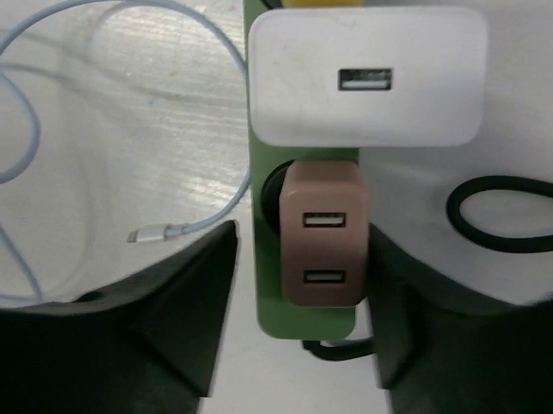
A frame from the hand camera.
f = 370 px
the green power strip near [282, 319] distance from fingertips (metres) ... 0.05
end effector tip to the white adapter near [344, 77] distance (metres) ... 0.08
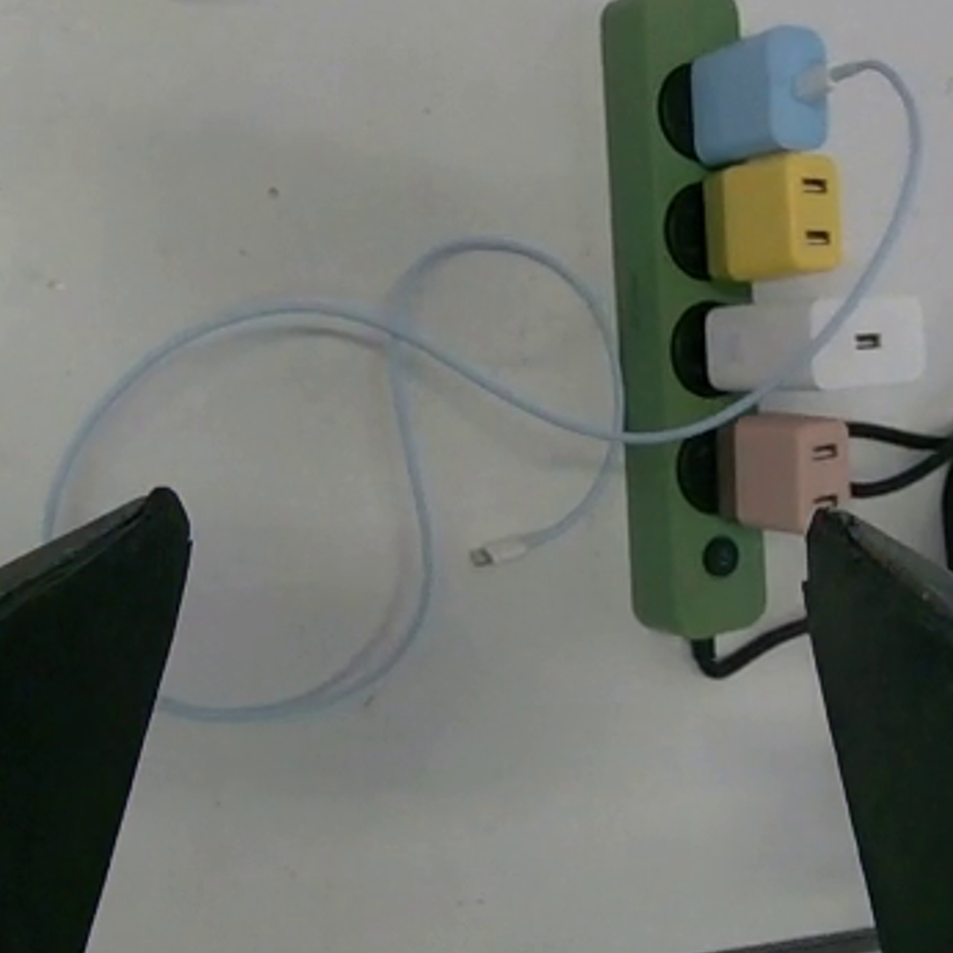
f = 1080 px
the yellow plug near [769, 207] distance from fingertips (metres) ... 0.25
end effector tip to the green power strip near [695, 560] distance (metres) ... 0.27
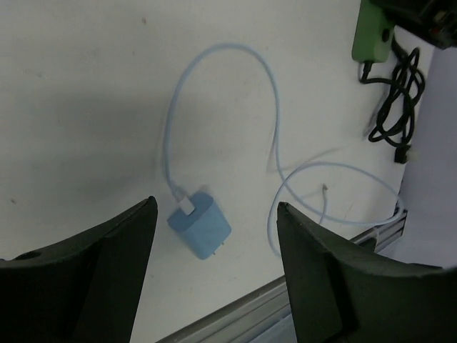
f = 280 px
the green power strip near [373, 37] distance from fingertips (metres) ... 0.33
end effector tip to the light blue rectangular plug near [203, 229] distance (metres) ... 0.10
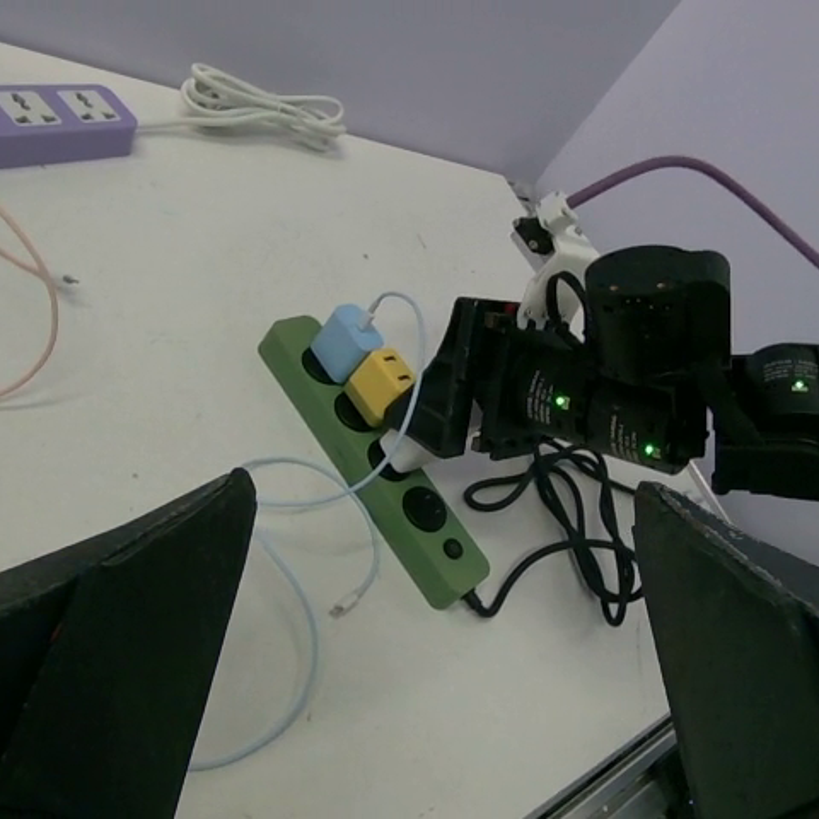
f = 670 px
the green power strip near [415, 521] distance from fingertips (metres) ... 0.33
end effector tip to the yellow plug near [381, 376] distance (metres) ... 0.33
